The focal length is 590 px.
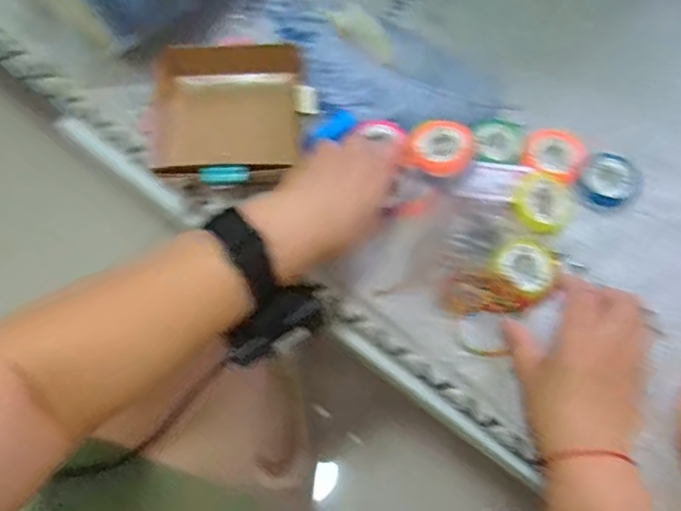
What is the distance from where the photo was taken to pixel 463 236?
1.605 ft

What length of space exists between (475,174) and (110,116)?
34.9 centimetres

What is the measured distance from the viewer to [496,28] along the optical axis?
0.610 meters

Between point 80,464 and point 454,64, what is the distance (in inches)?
19.15

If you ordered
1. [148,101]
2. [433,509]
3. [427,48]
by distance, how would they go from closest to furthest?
[148,101], [427,48], [433,509]

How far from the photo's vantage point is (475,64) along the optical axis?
0.598m

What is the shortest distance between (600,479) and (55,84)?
602 mm

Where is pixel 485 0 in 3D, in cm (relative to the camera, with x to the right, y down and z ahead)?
(15.2, -26.8, 62.3)

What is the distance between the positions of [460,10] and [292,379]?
0.501 metres

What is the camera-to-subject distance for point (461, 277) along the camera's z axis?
482mm

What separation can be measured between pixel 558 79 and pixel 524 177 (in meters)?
0.140

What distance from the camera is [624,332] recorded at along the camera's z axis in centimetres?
40.5

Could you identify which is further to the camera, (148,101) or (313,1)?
(313,1)

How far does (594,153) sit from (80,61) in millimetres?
515

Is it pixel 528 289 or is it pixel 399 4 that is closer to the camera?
pixel 528 289

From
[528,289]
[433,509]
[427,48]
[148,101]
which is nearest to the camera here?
[528,289]

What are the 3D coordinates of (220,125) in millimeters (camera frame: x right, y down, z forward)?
(-111, -120, 548)

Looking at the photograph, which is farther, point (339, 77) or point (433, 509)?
point (433, 509)

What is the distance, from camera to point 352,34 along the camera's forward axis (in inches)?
24.20

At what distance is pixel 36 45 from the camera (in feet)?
2.037

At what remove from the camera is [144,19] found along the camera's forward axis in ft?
1.707

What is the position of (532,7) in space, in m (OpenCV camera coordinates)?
(0.199, -0.257, 0.614)

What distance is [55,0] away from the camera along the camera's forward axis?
0.580m
